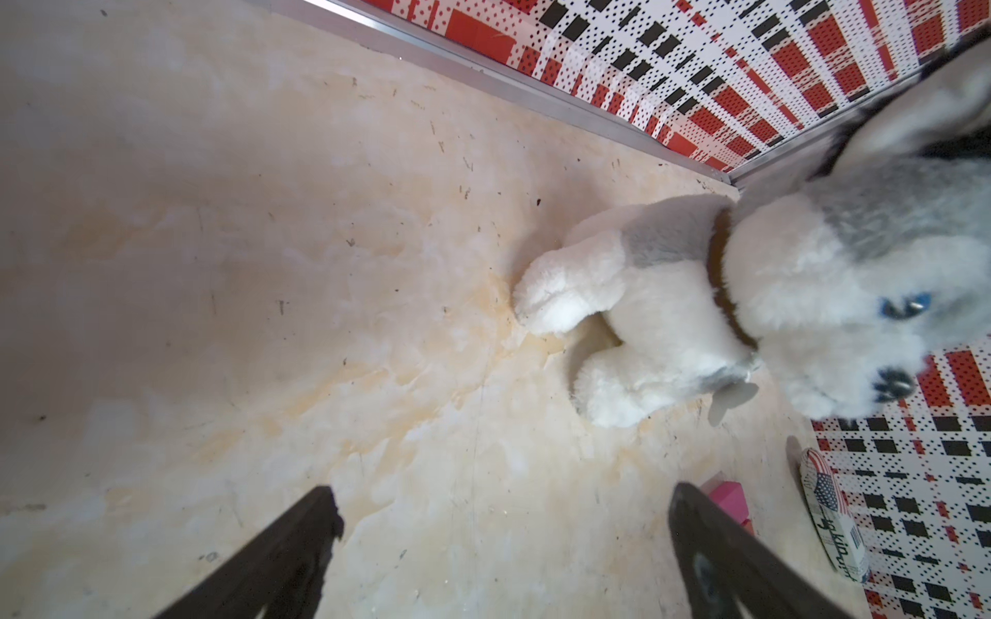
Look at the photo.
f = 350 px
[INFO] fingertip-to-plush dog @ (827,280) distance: 15 cm
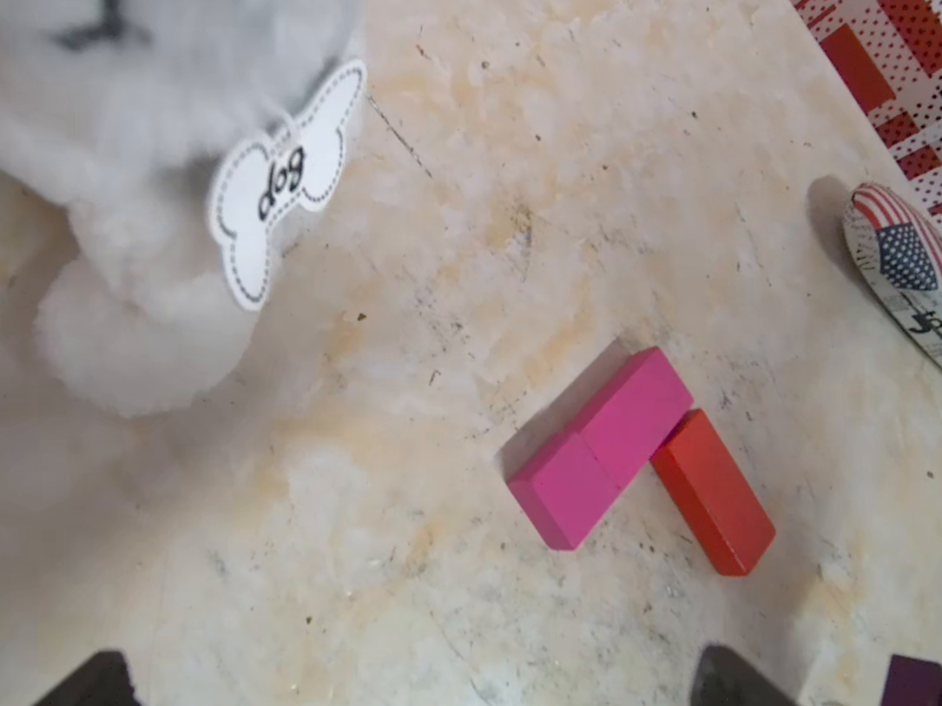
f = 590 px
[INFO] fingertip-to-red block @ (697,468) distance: 19 cm
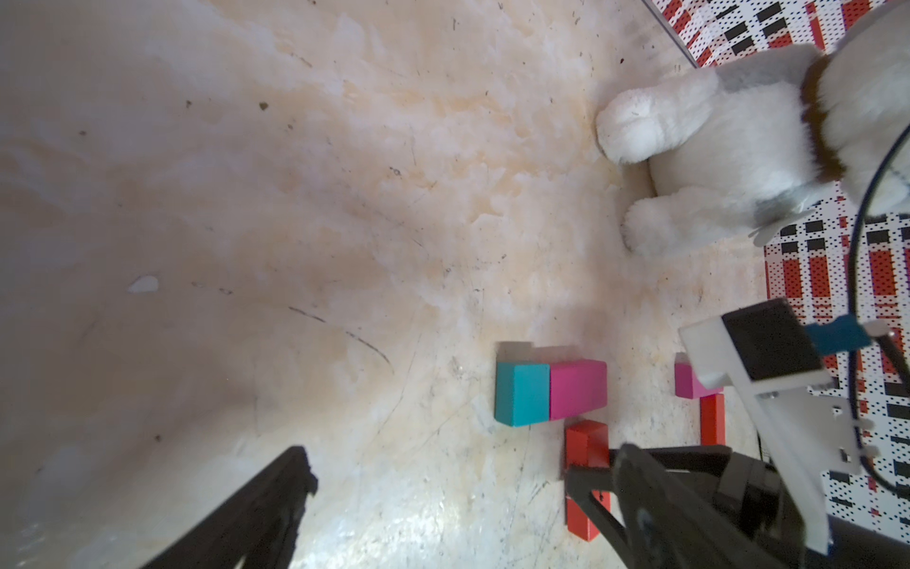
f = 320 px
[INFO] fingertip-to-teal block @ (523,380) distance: 8 cm
